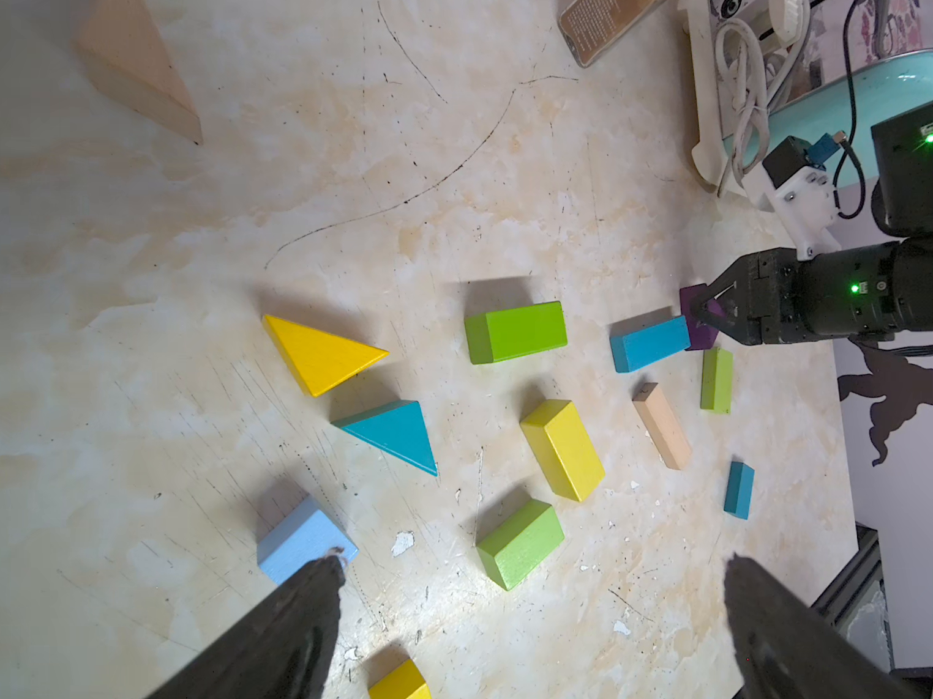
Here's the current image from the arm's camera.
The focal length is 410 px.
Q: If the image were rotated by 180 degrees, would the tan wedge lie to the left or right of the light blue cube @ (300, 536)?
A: right
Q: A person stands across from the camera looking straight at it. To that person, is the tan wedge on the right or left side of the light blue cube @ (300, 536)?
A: right
